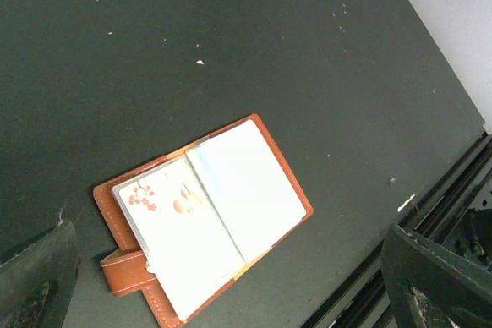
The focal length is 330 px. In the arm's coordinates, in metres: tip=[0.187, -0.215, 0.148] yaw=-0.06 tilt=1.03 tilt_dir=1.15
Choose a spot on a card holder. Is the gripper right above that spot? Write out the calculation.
Card holder: pixel (128, 275)
Spot straight below the gripper: (123, 272)
Offset right in the picture ≈ 0.003 m
Offset up in the picture ≈ -0.001 m
Picture right, in the arm's axes = (cos(yaw), sin(yaw)) = (cos(-0.06), sin(-0.06)) = (0.998, -0.060)
Picture up, in the arm's axes = (-sin(yaw), cos(yaw)) = (0.060, 0.998)
Move = offset right * picture right + offset up * picture up = 0.003 * (0.998, -0.060) + (-0.001) * (0.060, 0.998) = (0.003, -0.001) m
Target = tip + move = (0.187, -0.215) + (0.003, -0.001) = (0.190, -0.216) m
Length of the move = sqrt(0.003^2 + (-0.001)^2) = 0.003 m
Lined up (within 0.02 m)? 0.003 < 0.02, so yes
